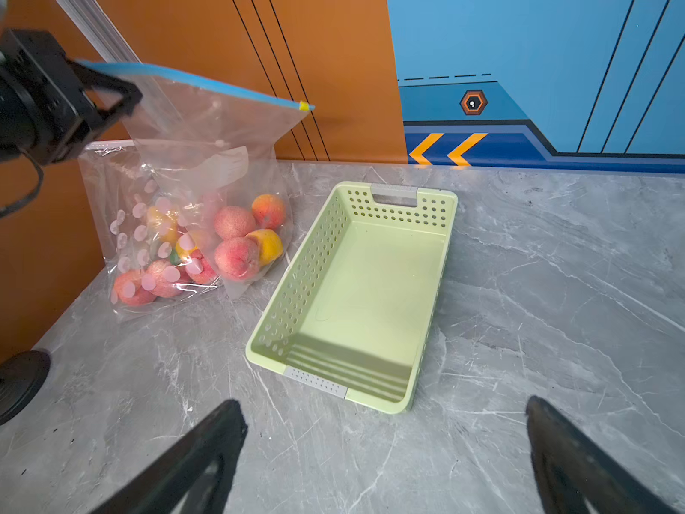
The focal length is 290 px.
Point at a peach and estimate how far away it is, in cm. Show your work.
Position in the image: (268, 206)
Endpoints: (251, 211), (286, 211)
Apparent size = 286 − 251 = 35 px
Physical size ≈ 6.1 cm
Depth = focal length × physical size ÷ apparent size = 290 × 6.1 ÷ 35 = 50.5 cm
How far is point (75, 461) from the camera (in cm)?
39.9
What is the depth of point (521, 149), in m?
0.555
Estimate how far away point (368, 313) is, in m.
0.438
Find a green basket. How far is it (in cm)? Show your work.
Position in the image: (342, 329)
Endpoints: (324, 390), (377, 184)
Apparent size = √((377 − 324)² + (390 − 184)²) = 213 px
Physical size ≈ 29.7 cm
Depth = focal length × physical size ÷ apparent size = 290 × 29.7 ÷ 213 = 40.4 cm
